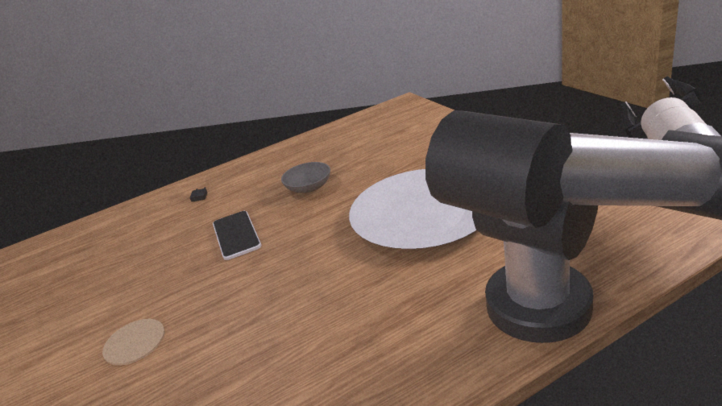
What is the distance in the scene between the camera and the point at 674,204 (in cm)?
70.0

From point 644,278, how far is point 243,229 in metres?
0.698

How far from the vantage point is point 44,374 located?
0.858 meters

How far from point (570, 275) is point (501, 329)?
0.409 feet

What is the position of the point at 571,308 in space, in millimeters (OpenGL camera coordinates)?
(272, -137, -729)

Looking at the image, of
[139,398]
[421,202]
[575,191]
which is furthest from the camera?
[421,202]

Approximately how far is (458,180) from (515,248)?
175 mm

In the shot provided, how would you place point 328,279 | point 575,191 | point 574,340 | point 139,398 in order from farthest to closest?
point 328,279 > point 139,398 > point 574,340 > point 575,191

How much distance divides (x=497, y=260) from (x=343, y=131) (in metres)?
0.663

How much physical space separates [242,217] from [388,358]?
1.644 feet

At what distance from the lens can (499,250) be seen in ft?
3.005

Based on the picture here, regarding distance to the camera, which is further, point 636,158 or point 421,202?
point 421,202

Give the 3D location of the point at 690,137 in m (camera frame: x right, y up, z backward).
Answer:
(0.431, 0.086, -0.739)

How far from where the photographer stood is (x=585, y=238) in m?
0.696

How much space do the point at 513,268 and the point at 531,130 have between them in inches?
9.44

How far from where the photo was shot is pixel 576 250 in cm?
68.1

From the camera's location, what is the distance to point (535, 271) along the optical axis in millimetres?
709

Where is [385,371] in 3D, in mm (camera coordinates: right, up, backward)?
(32, -222, -742)

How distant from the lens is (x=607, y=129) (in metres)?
2.705

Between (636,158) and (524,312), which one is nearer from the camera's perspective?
(636,158)

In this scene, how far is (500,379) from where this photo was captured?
2.290 ft

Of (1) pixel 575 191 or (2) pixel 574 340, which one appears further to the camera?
(2) pixel 574 340

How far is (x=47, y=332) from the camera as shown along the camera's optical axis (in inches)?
37.33
